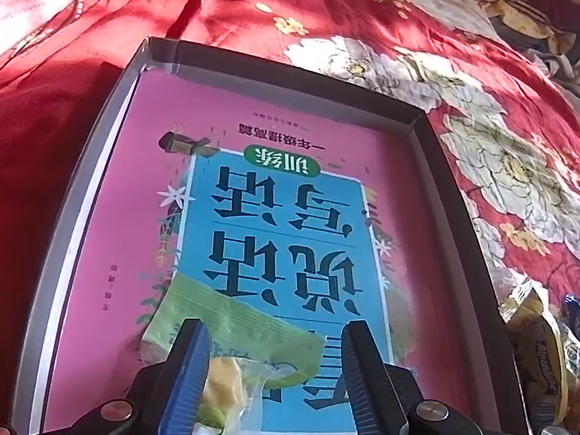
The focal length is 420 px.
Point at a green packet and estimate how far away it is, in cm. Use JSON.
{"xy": [244, 333], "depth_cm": 18.9}
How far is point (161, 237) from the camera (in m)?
0.206
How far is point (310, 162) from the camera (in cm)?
27.7
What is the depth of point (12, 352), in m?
0.149
